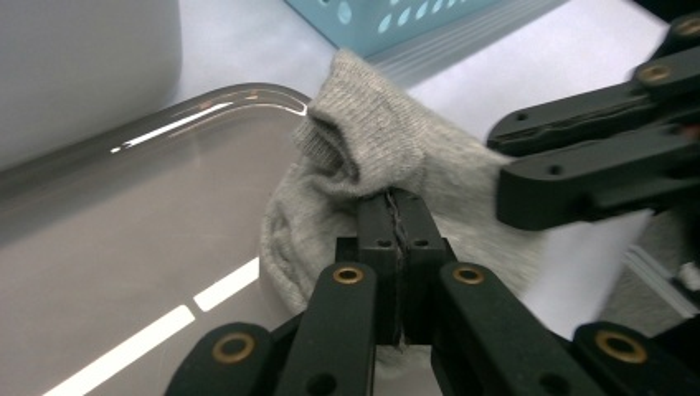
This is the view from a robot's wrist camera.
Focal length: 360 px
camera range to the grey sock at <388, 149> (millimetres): 84
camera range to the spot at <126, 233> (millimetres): 114
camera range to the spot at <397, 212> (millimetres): 78
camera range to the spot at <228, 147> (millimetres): 140
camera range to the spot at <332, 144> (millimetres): 83
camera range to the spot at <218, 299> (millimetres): 111
